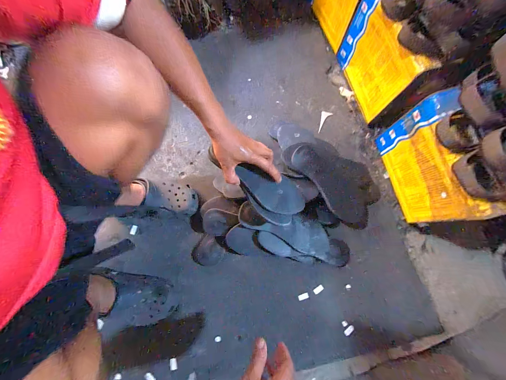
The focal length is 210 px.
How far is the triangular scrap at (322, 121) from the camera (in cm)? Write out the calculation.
Opposite edges: (332, 113), (318, 132)
True size: about 7.5 cm
Apparent size = sqrt((332 - 318)^2 + (132 - 113)^2) = 24 px
Distance = focal length * true size / apparent size = 210 * 7.5 / 24 = 65.6 cm
